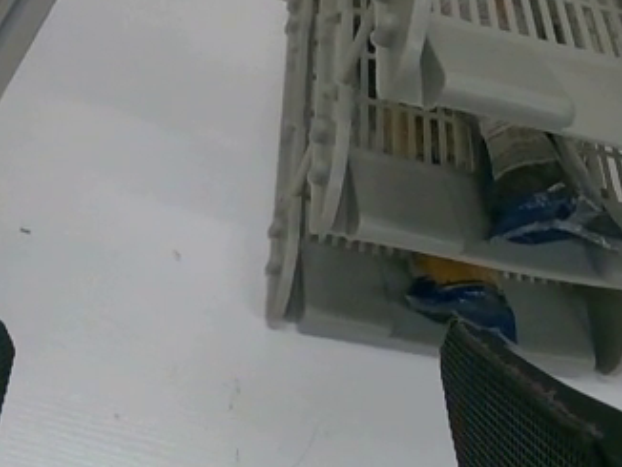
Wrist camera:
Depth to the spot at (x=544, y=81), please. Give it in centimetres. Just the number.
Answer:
33.1
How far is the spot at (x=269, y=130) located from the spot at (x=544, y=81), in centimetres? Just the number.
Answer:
28.2
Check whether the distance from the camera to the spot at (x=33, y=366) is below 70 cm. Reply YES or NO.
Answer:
YES.
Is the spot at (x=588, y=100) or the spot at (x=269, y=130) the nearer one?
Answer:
spot at (x=588, y=100)
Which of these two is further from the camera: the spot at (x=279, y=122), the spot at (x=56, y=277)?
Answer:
spot at (x=279, y=122)
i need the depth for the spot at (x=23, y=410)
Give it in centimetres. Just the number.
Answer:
41.3
